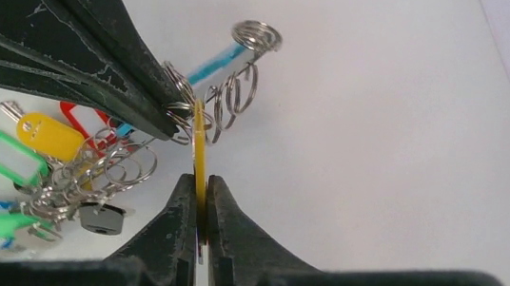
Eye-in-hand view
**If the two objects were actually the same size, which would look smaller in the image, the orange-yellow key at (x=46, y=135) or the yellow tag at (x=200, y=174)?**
the orange-yellow key

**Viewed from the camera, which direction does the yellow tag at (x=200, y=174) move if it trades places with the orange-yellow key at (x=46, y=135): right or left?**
left

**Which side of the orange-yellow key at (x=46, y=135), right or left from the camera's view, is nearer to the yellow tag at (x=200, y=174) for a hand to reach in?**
right

